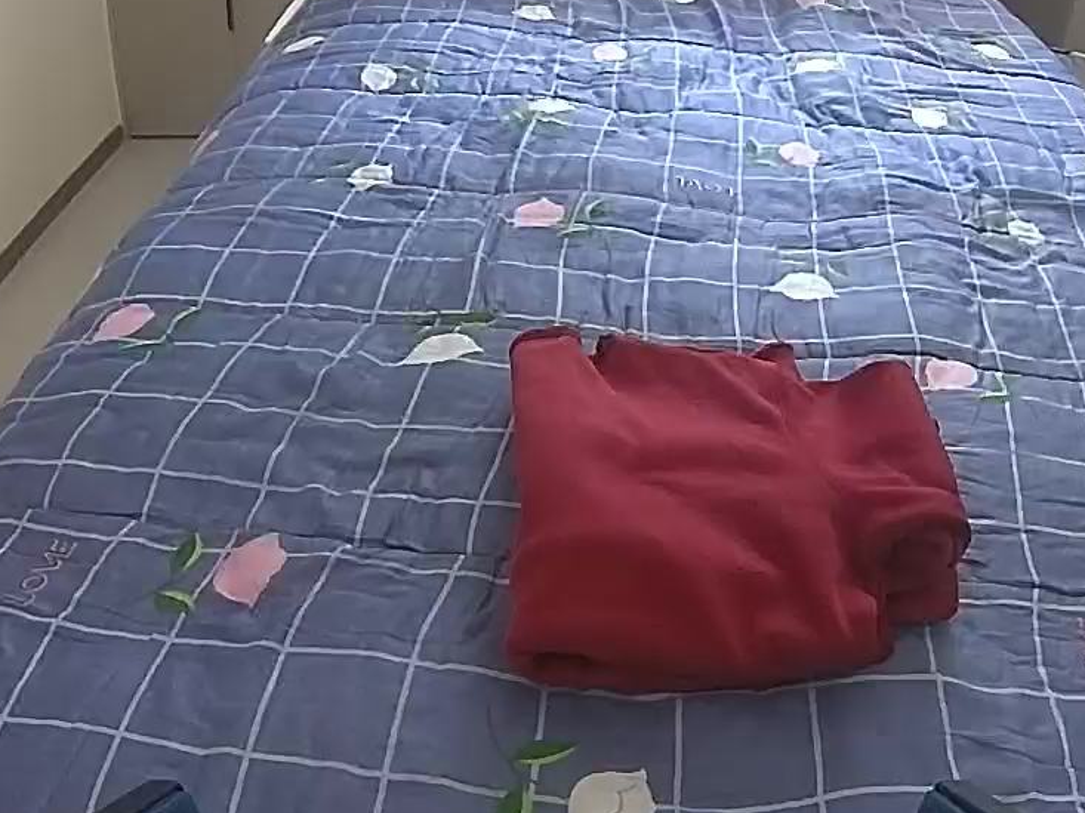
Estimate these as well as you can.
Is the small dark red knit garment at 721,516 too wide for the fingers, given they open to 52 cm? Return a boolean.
False
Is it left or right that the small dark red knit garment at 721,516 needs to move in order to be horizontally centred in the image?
Left
